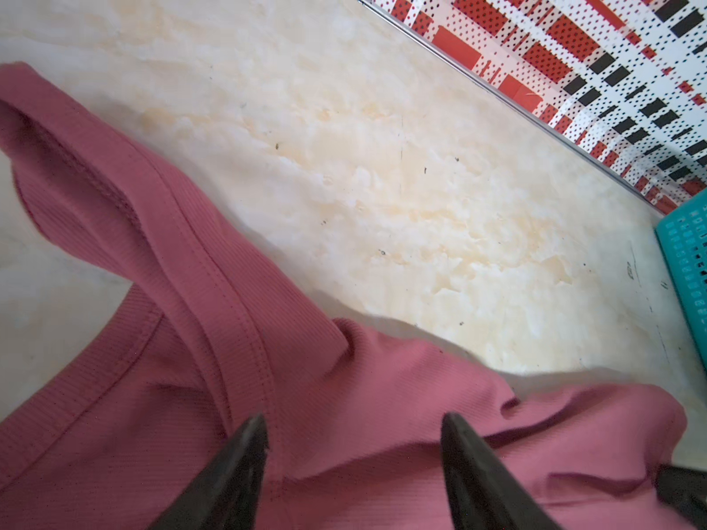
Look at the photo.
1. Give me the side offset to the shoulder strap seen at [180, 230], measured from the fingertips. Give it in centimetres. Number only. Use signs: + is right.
-8.1
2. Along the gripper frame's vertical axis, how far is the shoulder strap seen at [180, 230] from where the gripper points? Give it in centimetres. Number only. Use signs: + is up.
3.7
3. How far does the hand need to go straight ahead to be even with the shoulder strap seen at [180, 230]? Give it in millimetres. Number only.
70
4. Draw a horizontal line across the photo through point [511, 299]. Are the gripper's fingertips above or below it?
below
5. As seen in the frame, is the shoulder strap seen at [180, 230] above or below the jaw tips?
above
